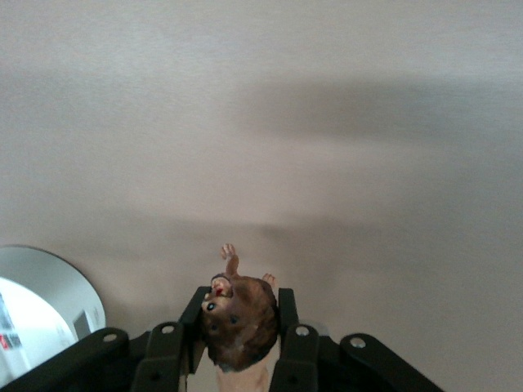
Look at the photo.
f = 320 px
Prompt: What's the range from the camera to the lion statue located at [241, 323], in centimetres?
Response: 12.1cm

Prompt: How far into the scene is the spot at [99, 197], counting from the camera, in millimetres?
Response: 219mm

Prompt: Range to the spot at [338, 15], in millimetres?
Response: 174mm

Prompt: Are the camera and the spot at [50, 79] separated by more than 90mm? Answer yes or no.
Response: yes

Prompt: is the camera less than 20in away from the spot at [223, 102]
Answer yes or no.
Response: yes

